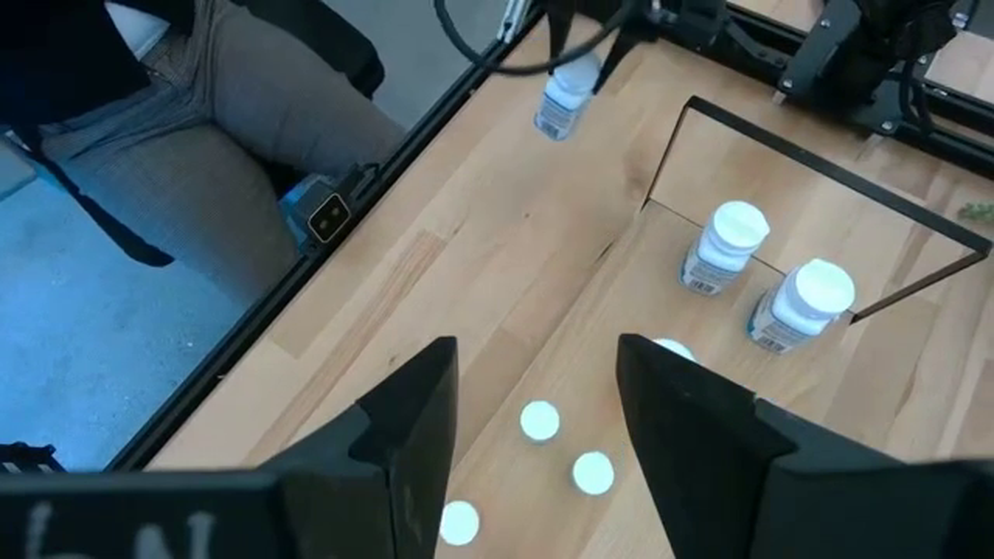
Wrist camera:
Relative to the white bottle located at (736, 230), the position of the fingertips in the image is lower.
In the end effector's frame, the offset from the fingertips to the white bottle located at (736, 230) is 16.5 cm to the right, 3.9 cm down and 25.8 cm forward.
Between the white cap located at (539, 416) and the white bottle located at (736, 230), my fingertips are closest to the white cap.
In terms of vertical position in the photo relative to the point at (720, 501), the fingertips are further up.
